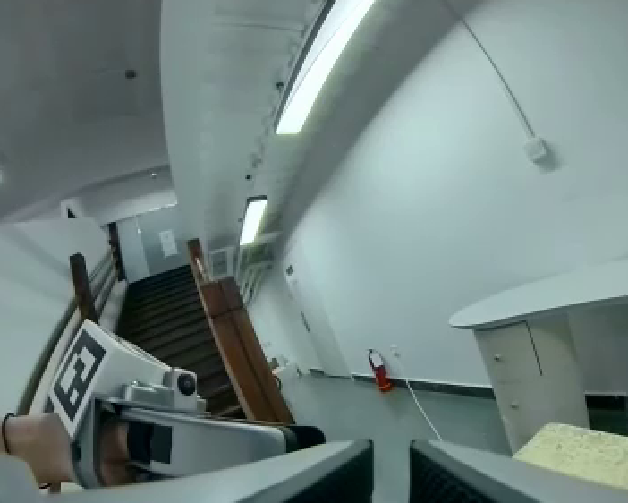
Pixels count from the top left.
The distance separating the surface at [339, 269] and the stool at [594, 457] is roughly 2.37 m.
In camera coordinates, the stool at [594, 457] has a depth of 0.27 m.
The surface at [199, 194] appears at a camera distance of 2.88 m.
